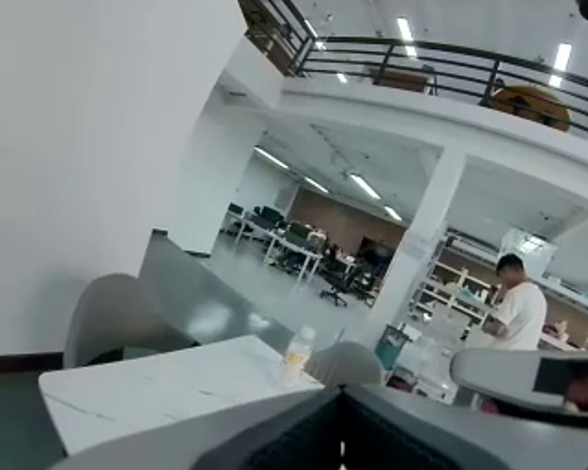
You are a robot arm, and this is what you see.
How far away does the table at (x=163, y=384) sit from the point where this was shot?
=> 0.58m
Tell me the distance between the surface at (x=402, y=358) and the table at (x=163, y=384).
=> 2.27m
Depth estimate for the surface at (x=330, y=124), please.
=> 3.17m
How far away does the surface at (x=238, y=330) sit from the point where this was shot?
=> 2.70m
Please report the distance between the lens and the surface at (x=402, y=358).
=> 2.27m
